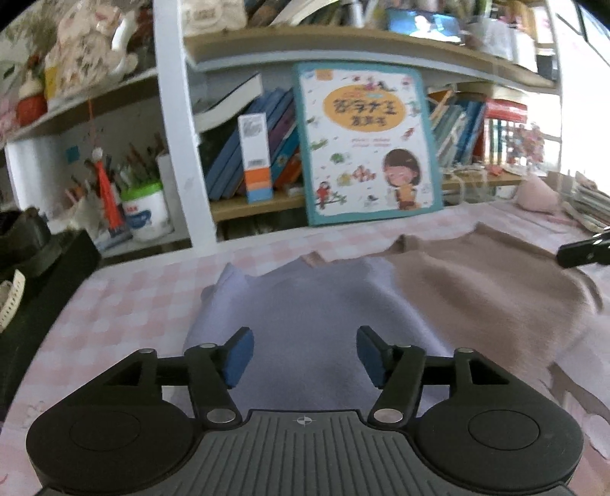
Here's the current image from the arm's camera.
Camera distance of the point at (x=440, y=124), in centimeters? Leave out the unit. 52.0
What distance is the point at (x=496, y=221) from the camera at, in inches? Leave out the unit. 15.8
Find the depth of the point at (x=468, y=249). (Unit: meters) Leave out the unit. 0.307
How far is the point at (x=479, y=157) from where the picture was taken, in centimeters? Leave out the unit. 56.9
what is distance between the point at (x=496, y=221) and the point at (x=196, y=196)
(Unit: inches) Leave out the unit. 19.3
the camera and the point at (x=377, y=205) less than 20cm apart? No
